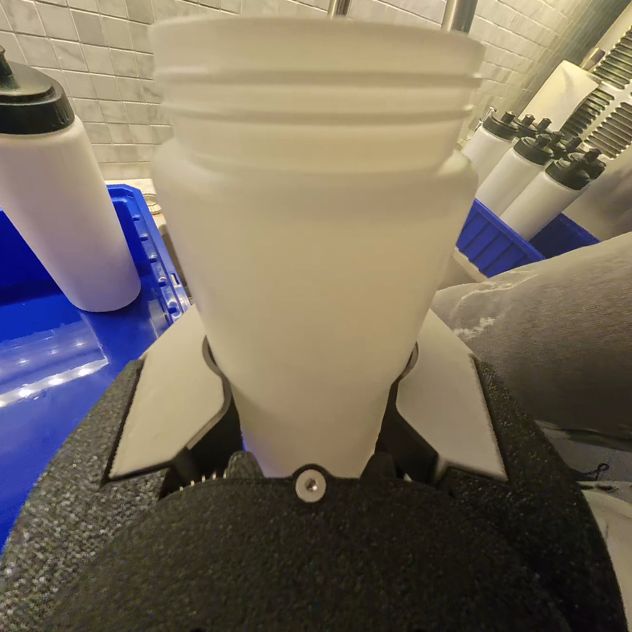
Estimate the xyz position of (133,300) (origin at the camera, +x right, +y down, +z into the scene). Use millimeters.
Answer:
(-226, -19, 328)

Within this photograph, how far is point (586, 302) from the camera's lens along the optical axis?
168 mm

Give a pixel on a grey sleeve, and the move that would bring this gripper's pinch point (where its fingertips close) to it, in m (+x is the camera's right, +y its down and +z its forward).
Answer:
(547, 342), offset (0.165, 0.033, 0.036)

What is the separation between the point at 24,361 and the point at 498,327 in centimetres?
44.0

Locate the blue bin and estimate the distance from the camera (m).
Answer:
(61, 359), 0.274 m

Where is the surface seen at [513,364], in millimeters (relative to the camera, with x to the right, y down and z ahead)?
(152, 37, 205)

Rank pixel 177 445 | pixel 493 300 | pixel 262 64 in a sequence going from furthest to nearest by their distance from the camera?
1. pixel 493 300
2. pixel 177 445
3. pixel 262 64

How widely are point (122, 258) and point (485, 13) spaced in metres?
0.825

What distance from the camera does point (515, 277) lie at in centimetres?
22.0

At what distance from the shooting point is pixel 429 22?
497 millimetres

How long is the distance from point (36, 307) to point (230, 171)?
1.288 feet

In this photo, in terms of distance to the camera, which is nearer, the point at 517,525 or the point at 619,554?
the point at 517,525

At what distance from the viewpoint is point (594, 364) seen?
0.559ft

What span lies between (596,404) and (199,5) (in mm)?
587

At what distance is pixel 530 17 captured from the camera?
1.971 ft

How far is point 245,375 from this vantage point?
0.066 m

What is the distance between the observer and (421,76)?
0.115ft

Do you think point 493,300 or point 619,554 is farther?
point 493,300

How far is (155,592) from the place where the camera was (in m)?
0.039
